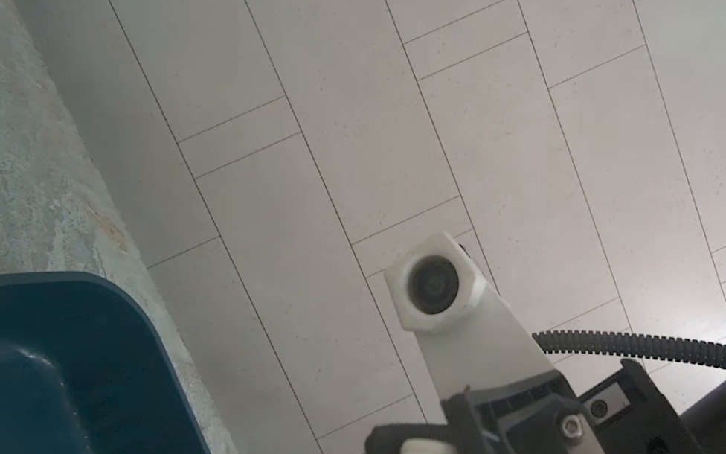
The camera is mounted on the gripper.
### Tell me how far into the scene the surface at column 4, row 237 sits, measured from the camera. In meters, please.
0.39

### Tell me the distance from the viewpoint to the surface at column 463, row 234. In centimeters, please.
56

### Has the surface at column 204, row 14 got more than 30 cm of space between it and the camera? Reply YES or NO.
YES

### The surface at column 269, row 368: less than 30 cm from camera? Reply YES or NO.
NO

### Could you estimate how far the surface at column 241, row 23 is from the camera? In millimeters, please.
572

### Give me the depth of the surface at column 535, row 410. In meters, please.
0.13

